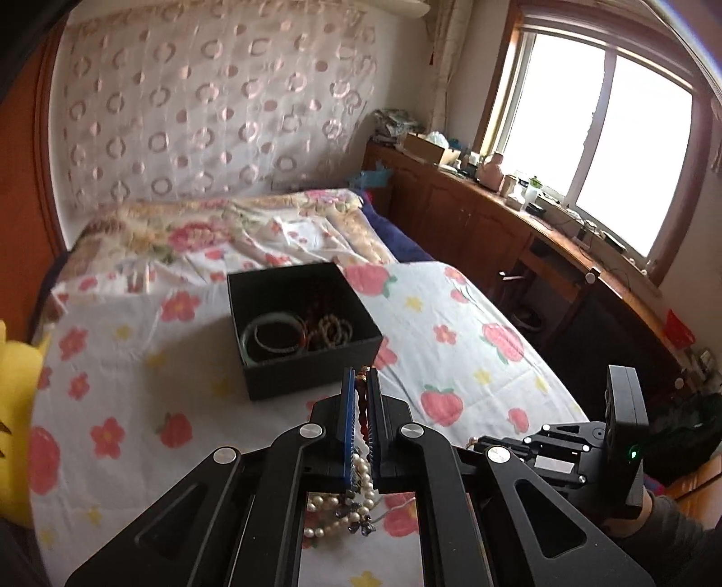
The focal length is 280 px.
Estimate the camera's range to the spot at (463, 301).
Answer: Depth: 43.0 cm.
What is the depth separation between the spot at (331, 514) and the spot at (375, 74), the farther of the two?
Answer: It's 139.3 cm farther away.
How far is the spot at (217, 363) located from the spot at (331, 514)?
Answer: Close to 18.1 cm.
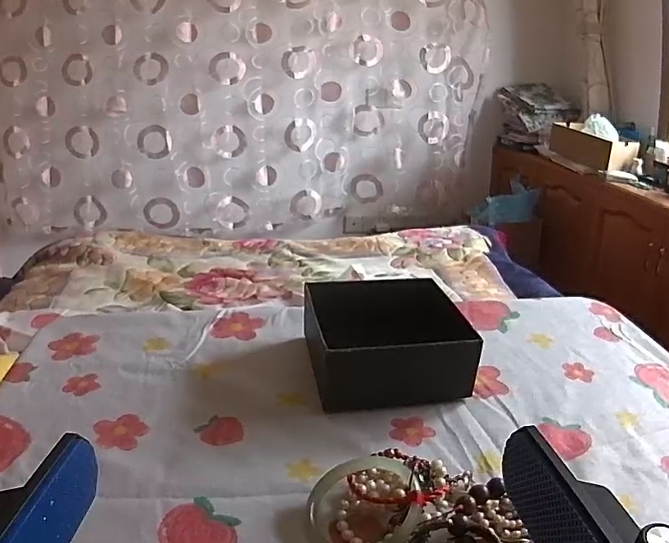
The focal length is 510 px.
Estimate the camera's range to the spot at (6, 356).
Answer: Depth: 68.2 cm.
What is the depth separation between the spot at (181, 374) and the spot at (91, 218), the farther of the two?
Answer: It's 164.1 cm farther away.
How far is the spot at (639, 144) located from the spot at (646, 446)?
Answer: Close to 182.3 cm.
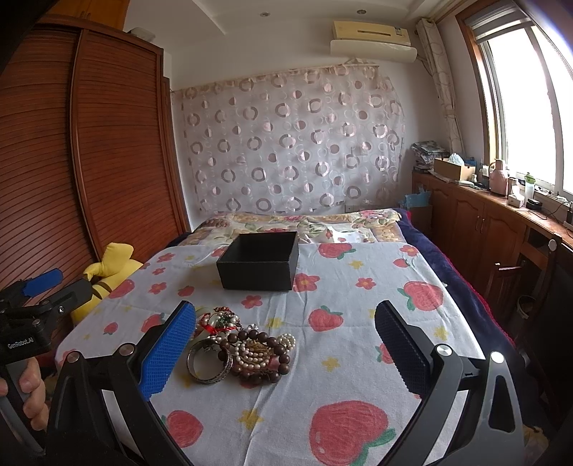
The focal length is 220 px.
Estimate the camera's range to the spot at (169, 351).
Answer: Depth: 7.5 cm.
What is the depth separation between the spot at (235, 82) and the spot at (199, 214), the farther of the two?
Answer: It's 61.4 cm farther away.
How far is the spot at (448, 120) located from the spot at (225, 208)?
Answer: Close to 246.2 cm.
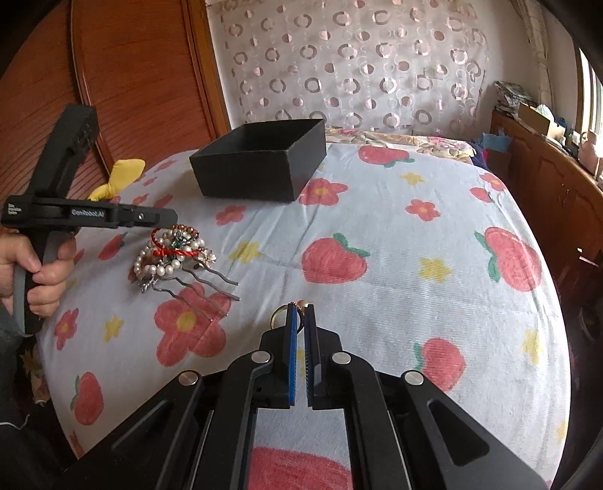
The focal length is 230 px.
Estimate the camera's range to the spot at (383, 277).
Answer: Depth: 15.4 cm.
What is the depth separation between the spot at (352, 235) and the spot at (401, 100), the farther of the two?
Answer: It's 128.8 cm farther away.
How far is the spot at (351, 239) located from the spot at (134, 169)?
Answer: Close to 75.1 cm.
